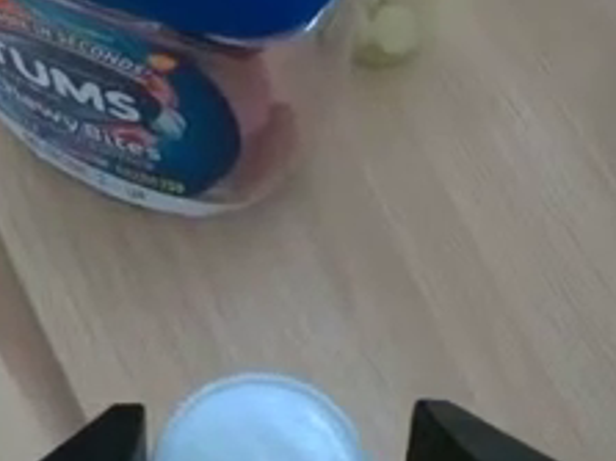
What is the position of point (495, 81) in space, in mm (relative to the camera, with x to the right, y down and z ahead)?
(39, -31, 200)

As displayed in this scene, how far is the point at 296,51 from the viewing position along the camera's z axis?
0.129 m

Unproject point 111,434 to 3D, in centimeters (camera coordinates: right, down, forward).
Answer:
(-2.1, 2.2, 9.2)

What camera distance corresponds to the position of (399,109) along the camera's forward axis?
0.195 m

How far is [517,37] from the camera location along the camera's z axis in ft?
0.671

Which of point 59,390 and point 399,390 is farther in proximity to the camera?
point 59,390

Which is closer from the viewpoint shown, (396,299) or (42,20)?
(42,20)

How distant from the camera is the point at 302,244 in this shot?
18.1cm

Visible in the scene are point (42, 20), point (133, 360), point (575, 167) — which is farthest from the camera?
point (575, 167)

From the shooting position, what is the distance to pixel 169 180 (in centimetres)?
16.0

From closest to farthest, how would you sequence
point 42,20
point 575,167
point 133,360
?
point 42,20
point 133,360
point 575,167

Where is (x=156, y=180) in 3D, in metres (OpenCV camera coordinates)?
(-0.028, -0.009, 0.162)

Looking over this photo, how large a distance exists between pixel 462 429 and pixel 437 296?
8.3 cm

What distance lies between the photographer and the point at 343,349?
0.571ft

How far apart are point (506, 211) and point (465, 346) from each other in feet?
0.099

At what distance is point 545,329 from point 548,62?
60 mm

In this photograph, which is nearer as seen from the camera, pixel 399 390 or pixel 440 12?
pixel 399 390

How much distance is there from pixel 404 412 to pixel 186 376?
1.65 inches

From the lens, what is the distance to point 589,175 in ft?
0.633

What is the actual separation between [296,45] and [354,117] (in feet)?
0.217

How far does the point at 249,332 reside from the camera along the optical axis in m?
0.173

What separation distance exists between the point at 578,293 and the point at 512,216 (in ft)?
0.066

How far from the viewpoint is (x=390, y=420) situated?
0.169 meters
